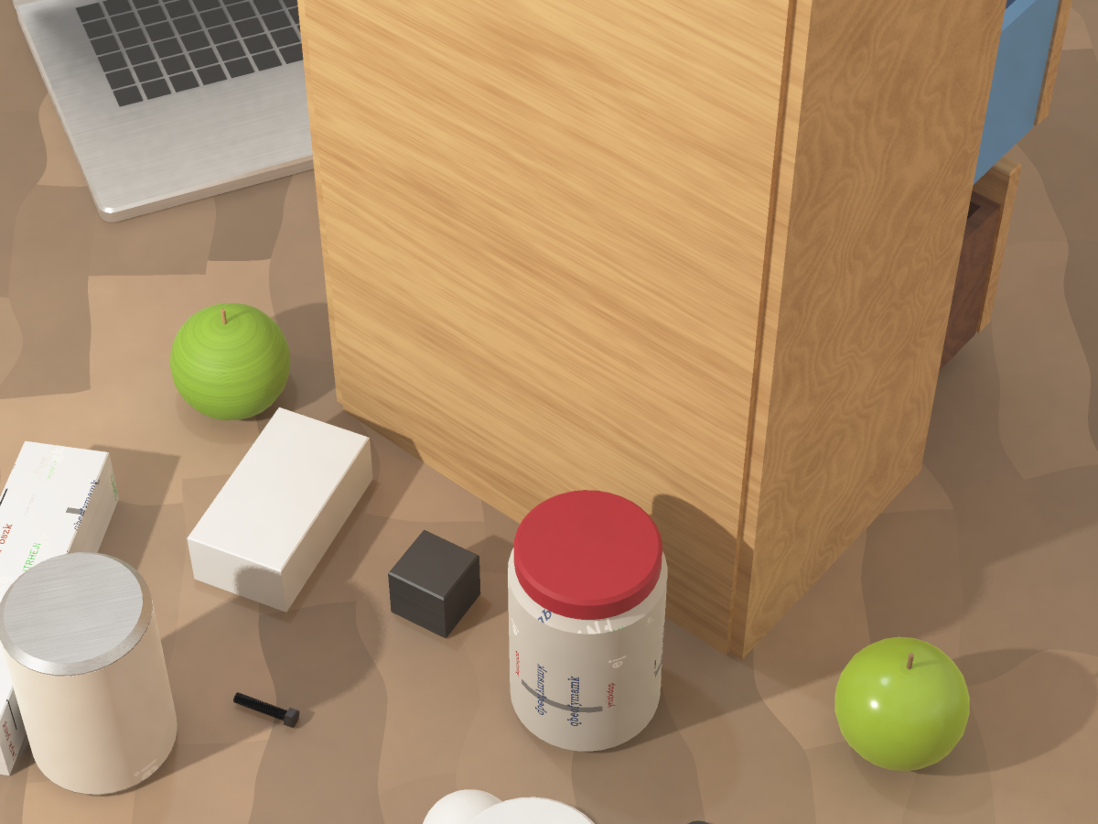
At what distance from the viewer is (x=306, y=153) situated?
1.47 metres

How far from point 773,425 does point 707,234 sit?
11.4cm

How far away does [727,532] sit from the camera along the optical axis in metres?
1.15

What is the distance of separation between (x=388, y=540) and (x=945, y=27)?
17.21 inches

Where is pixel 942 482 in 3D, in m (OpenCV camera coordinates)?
(0.222, 0.040, 1.302)

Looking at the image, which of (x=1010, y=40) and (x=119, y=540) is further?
(x=119, y=540)

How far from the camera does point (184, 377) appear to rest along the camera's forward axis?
1.30 m

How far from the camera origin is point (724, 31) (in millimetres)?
938

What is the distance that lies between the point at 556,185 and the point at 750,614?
0.862 ft

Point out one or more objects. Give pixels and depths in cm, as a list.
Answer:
- box [281,509]: 124.1 cm
- jar [586,620]: 109.9 cm

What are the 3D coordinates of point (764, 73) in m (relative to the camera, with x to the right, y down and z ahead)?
(0.087, -0.137, 0.937)

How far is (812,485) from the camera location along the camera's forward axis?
1173 mm

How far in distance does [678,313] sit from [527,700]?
22.4 cm

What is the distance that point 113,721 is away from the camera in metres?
1.12

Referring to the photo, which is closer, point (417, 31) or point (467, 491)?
point (417, 31)

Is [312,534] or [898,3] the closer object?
[898,3]

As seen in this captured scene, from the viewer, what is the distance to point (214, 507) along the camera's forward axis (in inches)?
48.87

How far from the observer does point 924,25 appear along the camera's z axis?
3.283ft
